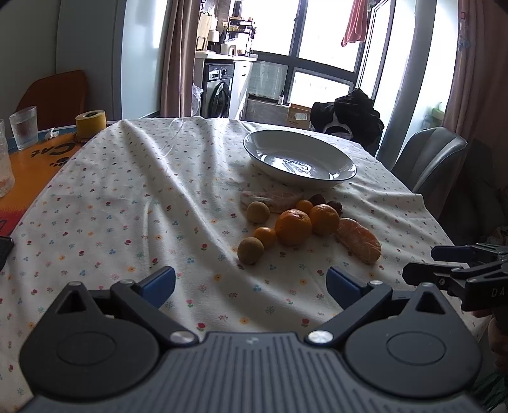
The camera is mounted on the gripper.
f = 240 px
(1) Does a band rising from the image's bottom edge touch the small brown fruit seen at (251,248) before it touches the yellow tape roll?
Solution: Yes.
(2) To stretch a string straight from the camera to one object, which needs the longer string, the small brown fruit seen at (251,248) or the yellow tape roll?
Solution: The yellow tape roll.
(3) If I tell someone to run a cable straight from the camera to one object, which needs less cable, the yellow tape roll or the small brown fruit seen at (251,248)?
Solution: The small brown fruit.
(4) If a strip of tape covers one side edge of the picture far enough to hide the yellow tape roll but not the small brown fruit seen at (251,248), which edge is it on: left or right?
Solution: Left.
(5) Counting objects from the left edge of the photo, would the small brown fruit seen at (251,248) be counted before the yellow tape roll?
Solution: No.
